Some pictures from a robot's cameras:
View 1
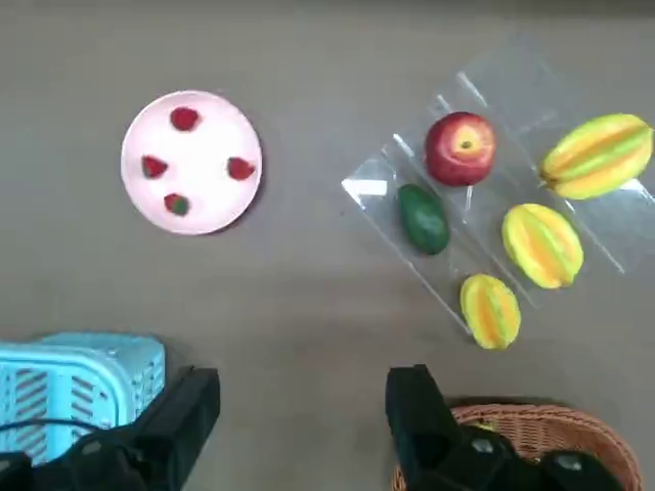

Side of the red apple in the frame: right.
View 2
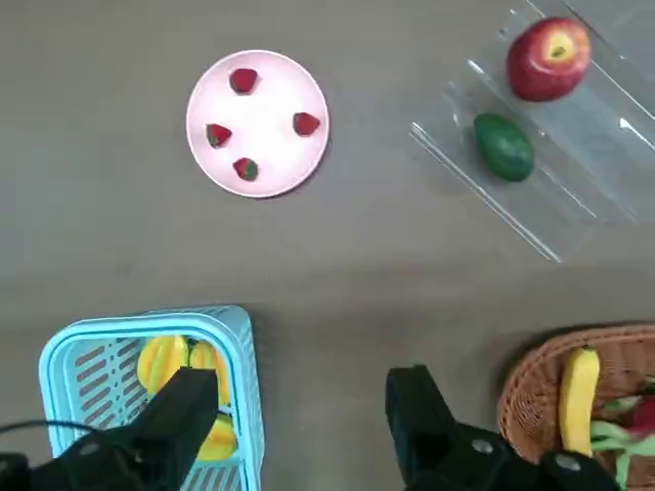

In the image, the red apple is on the right.
